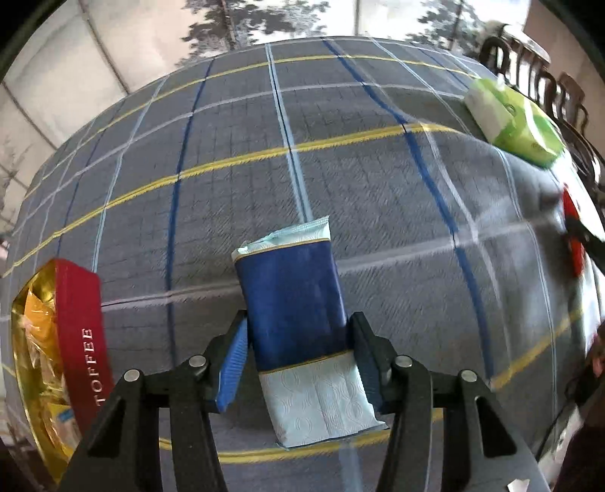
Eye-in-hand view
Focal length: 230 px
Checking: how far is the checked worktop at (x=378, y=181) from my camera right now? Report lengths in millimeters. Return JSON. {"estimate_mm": 165}
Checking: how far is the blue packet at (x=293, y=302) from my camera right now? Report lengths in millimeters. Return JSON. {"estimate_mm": 107}
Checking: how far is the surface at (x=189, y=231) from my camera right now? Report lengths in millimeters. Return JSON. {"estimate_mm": 162}
